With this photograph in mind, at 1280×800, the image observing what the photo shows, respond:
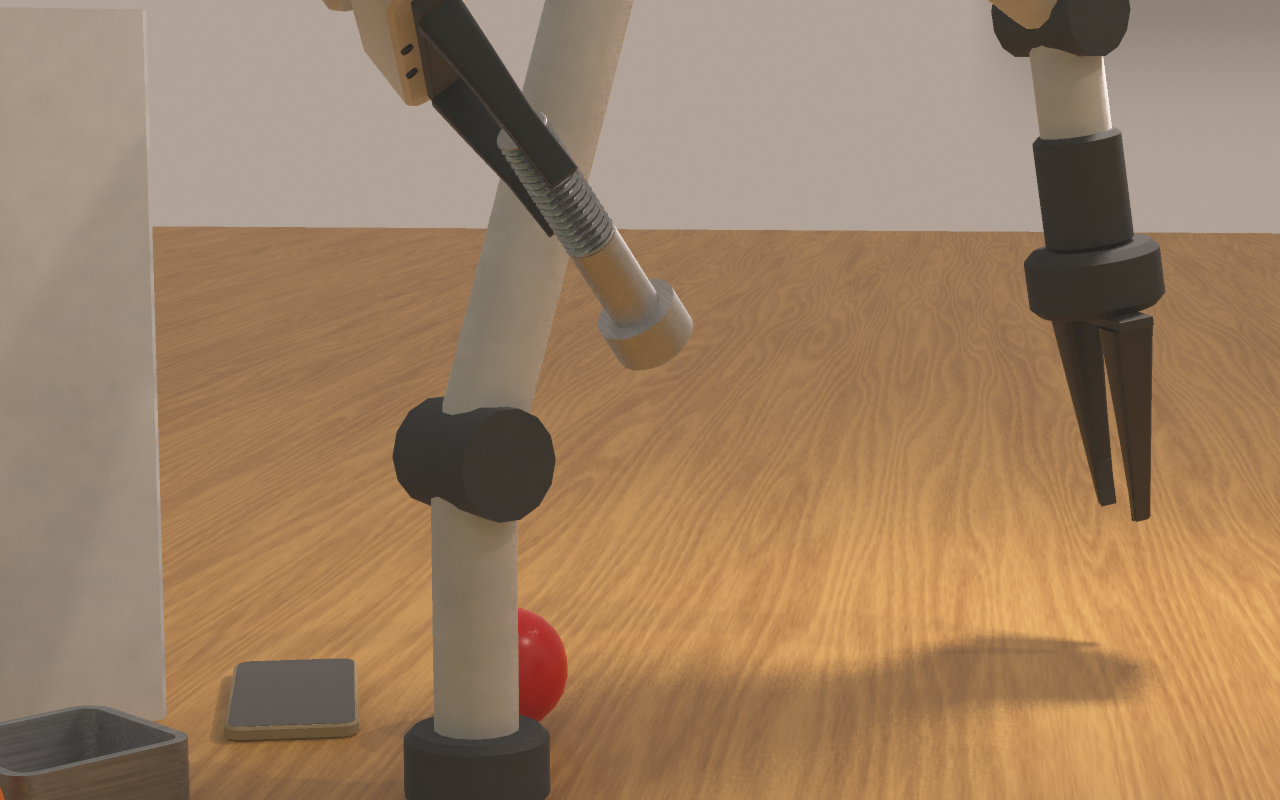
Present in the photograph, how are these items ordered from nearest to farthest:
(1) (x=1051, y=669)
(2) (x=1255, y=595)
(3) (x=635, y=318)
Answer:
(3) (x=635, y=318), (1) (x=1051, y=669), (2) (x=1255, y=595)

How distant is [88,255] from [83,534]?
5.71 inches

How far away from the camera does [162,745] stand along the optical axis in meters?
1.10

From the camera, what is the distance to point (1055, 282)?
1345 millimetres

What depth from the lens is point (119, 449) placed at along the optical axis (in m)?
1.24

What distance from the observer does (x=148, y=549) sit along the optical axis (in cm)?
125.3

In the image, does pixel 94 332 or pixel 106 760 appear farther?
pixel 94 332

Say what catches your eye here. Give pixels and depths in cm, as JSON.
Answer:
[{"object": "phone", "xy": [293, 700], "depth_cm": 127.5}]

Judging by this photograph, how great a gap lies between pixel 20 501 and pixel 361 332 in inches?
79.79

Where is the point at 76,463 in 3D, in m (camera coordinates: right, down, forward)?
(-0.291, 0.033, 1.228)

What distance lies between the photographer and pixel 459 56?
792 millimetres

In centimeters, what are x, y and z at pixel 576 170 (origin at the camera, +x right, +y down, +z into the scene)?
(-2.2, -7.8, 80.6)

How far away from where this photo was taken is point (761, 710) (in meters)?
1.28

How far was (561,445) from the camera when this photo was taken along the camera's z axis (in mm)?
2224

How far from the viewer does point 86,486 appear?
1.23 m

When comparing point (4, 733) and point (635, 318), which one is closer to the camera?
point (635, 318)

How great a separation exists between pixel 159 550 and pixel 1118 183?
57.0 cm

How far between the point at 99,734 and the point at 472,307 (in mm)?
287
